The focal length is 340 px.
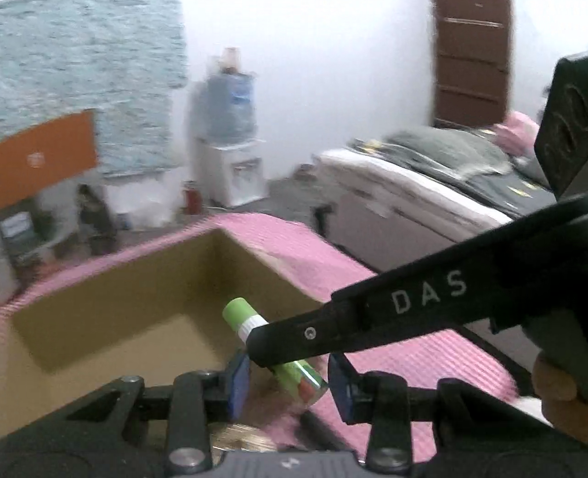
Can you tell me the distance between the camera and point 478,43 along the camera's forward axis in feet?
7.375

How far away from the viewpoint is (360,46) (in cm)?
223.2

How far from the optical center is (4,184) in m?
0.810

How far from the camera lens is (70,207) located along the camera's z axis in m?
1.021

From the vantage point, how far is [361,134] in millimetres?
2532

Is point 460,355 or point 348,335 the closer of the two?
point 348,335

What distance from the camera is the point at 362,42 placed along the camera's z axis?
87.41 inches

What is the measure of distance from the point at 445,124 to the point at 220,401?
130.19 inches

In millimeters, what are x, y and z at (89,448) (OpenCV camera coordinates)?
(-42, 42, 51)

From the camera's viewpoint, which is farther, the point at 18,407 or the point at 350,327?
the point at 18,407

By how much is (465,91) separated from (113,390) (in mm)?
3217

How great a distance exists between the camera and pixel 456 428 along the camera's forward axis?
0.064 meters

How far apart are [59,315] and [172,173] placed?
5.455 ft

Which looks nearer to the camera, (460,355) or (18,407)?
(18,407)

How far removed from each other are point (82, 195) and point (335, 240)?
88.0cm

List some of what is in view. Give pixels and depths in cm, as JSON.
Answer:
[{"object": "box", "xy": [116, 331], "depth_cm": 39.6}, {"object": "tube", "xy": [296, 375], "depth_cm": 13.8}]

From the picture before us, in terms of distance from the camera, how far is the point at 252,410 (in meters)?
0.289

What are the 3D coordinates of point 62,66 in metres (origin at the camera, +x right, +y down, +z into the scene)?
(-1.153, -0.915, 1.285)
